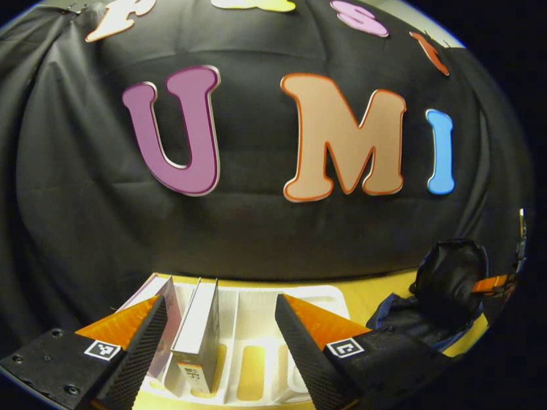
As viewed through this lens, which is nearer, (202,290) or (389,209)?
(202,290)

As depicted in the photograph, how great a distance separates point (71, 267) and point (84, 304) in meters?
0.155

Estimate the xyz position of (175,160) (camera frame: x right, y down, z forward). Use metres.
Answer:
(-0.211, -0.114, 0.418)

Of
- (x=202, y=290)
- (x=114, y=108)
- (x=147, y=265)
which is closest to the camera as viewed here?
(x=202, y=290)

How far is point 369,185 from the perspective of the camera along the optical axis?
0.476 m

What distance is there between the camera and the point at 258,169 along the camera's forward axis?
0.446 meters

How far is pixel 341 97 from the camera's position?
391 mm

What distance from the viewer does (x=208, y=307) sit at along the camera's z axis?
21.0cm

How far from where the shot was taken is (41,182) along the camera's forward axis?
0.273 m

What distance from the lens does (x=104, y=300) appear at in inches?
16.93

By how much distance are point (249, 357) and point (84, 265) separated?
1.706ft

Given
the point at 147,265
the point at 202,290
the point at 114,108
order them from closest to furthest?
the point at 202,290 < the point at 114,108 < the point at 147,265

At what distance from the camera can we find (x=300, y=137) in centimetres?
41.1

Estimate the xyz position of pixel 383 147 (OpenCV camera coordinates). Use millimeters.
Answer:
(272, -150, 445)

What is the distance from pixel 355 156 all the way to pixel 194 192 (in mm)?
375

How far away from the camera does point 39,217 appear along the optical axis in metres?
0.280

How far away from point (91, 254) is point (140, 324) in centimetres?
54.5

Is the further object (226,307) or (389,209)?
(389,209)

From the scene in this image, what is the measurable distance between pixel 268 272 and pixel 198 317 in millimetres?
385

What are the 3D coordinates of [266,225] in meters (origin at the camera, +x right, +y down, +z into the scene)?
(-0.017, 0.057, 0.509)

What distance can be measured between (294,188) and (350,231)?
214 mm

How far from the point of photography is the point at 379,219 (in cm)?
53.6

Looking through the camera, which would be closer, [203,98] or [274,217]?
[203,98]
